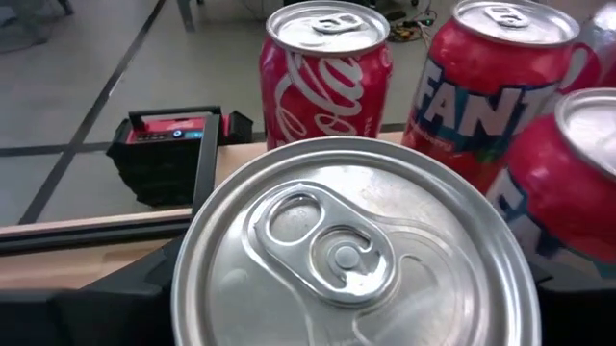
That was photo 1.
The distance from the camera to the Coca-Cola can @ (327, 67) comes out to thirteen centimetres.
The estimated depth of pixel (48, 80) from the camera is two hundred eighteen centimetres.
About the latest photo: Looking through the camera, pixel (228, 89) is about two hundred eight centimetres away.
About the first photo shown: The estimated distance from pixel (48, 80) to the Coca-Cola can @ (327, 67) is two hundred eighty-two centimetres.
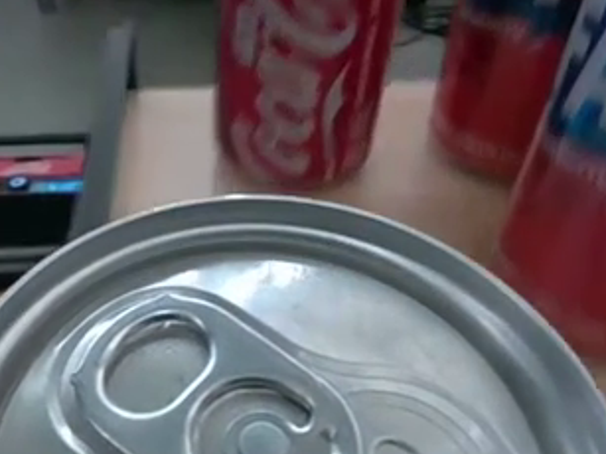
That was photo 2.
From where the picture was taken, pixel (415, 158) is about twenty-eight centimetres away.
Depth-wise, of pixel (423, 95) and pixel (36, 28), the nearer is pixel (423, 95).
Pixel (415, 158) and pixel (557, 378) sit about twenty-two centimetres from each other.
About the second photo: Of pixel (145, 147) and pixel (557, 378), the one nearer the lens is pixel (557, 378).
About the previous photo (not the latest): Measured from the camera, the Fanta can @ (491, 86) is fourteen centimetres away.
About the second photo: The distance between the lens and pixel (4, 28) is two hundred sixty-five centimetres.
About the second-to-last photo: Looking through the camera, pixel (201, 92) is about two hundred six centimetres away.
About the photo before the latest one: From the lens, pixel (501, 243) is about six centimetres away.
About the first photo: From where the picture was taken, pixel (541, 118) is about eleven centimetres away.
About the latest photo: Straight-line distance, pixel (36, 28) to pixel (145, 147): two hundred seventy-four centimetres.
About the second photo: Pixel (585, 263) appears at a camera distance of nineteen centimetres.
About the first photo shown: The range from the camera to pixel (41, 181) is one hundred fifty-seven centimetres.
